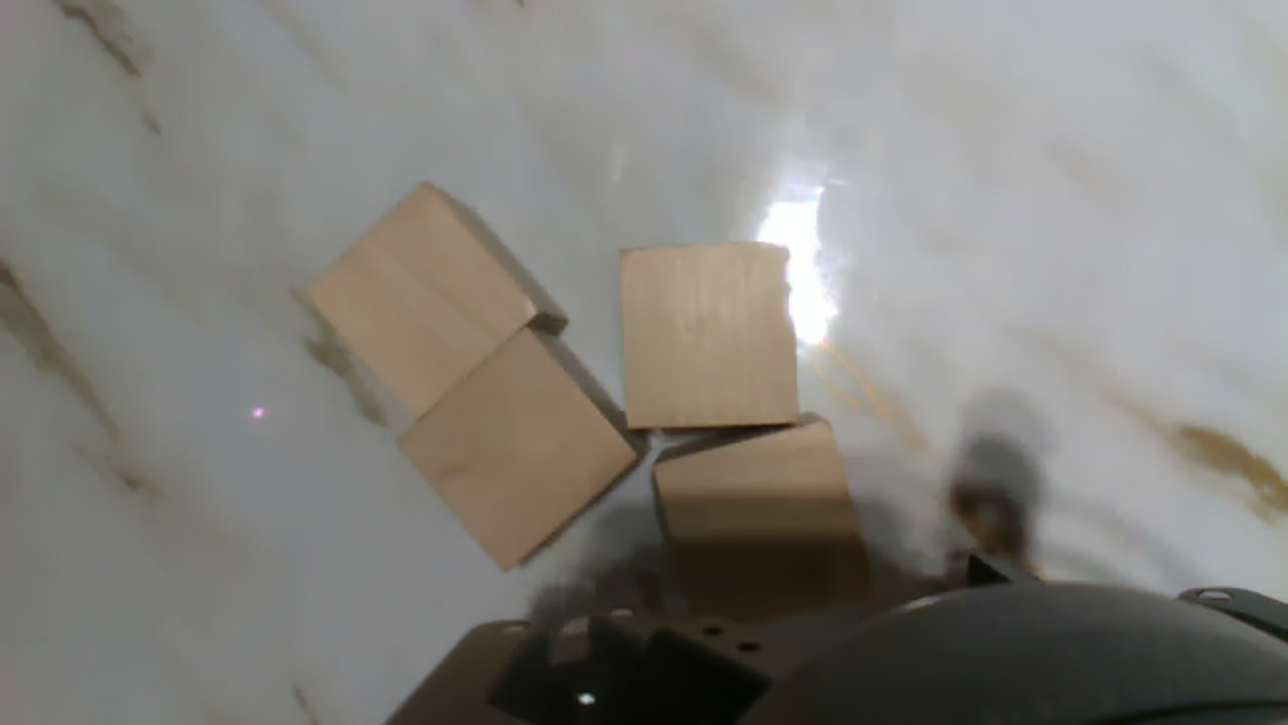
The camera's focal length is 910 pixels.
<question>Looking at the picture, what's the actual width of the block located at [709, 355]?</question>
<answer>4.6 centimeters.</answer>
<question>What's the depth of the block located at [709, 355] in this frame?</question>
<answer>24.8 centimeters.</answer>
